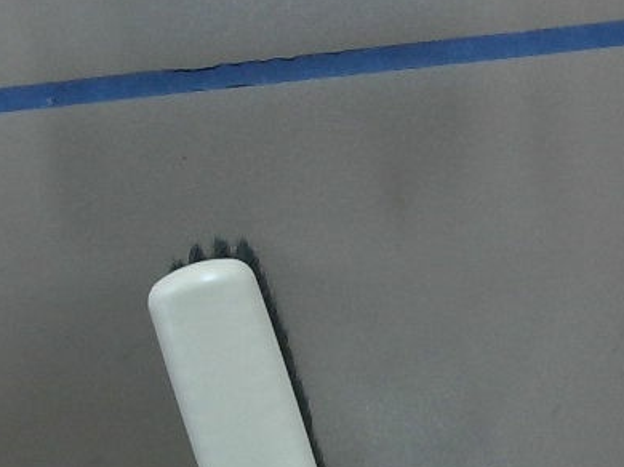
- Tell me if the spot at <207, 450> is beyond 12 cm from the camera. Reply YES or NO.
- YES.
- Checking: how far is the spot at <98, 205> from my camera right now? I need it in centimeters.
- 30.5 cm.
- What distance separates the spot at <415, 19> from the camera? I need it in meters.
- 0.300 m.
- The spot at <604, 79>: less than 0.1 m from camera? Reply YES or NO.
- NO.
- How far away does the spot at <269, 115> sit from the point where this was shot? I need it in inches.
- 11.9 in.
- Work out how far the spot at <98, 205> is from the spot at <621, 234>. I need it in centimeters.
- 21.4 cm.
